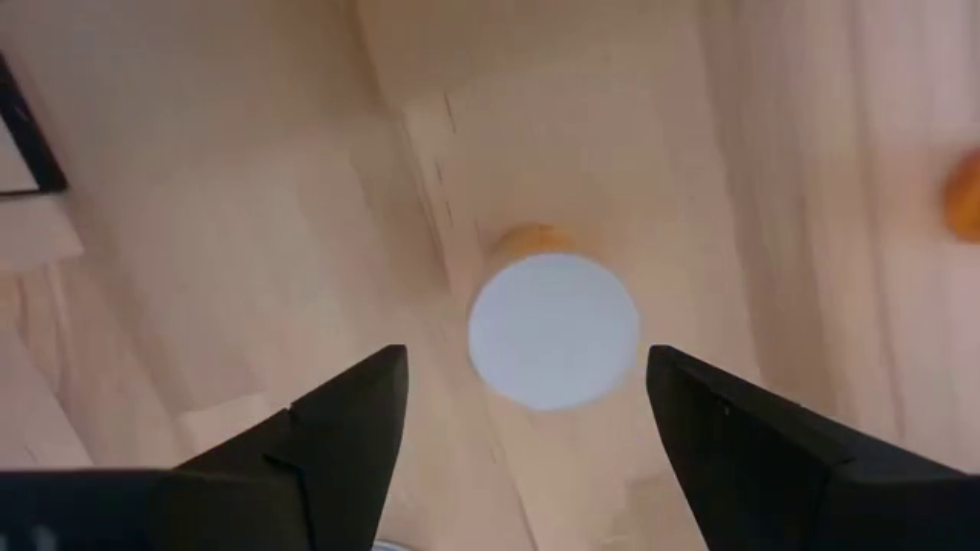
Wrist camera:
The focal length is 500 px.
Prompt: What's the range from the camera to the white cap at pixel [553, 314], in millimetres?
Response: About 131 mm.

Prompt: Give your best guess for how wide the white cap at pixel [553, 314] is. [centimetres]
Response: About 4.5 cm.

